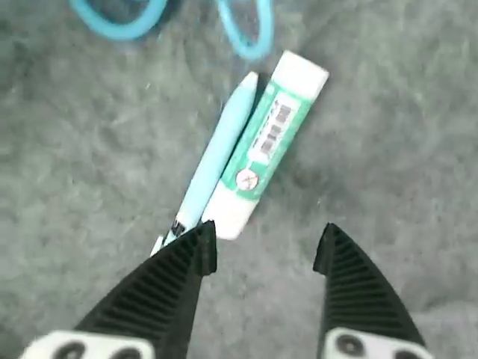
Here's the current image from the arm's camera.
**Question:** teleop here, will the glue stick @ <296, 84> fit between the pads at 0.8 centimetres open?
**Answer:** No.

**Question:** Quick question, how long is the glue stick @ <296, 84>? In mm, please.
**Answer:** Roughly 83 millimetres.

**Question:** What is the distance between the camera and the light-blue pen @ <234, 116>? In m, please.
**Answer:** Roughly 0.140 metres.

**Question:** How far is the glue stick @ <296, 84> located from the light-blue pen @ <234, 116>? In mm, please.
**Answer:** Roughly 28 millimetres.

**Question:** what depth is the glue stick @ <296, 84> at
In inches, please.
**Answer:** Roughly 5.1 inches.

